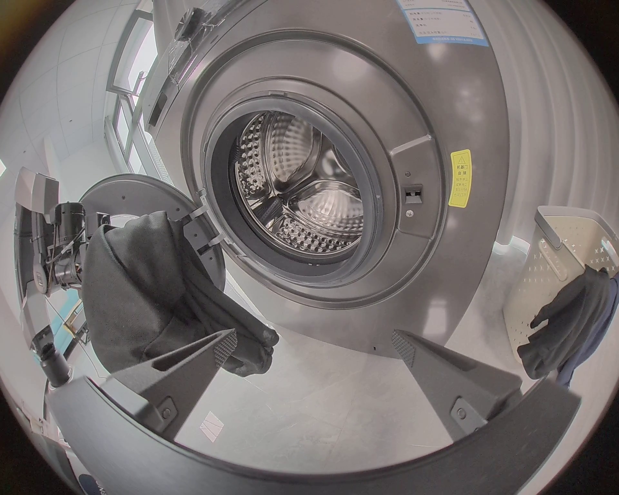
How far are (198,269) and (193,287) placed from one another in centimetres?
2.3

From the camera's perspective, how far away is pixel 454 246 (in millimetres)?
149

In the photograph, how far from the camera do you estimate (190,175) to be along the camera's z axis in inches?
11.35

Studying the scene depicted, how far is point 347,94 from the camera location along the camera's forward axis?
118 mm

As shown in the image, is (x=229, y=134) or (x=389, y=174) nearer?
(x=389, y=174)

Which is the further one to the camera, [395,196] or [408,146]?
[395,196]

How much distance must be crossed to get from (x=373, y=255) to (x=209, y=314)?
0.224 metres

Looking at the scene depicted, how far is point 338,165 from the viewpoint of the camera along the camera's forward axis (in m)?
0.427

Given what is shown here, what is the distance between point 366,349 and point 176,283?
0.453m

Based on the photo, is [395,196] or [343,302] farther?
[343,302]

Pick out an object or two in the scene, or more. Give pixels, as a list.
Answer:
- basket (562, 258)

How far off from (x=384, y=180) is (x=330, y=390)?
20.01 inches

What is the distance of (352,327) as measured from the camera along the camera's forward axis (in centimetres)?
34.7

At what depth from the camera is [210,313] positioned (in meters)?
0.179

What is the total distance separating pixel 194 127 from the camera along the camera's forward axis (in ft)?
0.682

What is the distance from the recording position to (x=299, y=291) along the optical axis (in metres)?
0.361

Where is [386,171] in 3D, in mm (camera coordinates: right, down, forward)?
(75, -75, 148)

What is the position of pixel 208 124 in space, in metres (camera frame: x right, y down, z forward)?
(-0.158, -0.191, 0.198)
